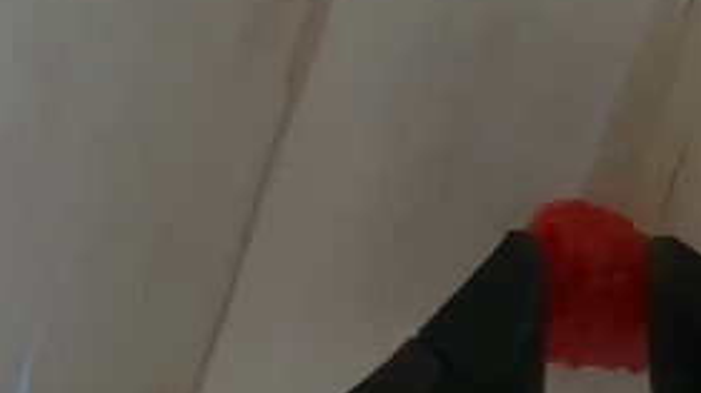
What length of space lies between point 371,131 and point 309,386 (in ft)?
0.146

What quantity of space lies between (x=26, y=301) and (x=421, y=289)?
2.56 inches

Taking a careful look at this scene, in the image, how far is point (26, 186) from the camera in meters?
0.144

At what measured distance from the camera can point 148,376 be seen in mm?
147

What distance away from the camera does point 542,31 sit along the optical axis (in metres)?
0.125

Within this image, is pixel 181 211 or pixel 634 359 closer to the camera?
pixel 634 359

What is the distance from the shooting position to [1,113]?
142 mm

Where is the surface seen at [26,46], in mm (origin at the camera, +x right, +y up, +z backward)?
(-50, 24, -140)

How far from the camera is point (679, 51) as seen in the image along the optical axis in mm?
122

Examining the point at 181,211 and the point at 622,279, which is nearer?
the point at 622,279

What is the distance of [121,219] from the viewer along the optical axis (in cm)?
14.2

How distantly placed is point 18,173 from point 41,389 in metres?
0.036

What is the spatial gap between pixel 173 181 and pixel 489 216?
0.169 feet

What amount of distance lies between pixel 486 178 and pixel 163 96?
0.175ft

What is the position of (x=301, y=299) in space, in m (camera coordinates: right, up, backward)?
(-0.007, -0.017, -0.140)

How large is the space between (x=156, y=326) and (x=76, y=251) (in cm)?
1.8

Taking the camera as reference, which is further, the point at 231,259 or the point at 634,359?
the point at 231,259

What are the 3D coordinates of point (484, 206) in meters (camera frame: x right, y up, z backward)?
(0.022, -0.002, -0.132)

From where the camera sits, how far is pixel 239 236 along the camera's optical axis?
140 millimetres

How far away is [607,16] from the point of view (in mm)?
123

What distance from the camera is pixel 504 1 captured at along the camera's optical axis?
125 millimetres
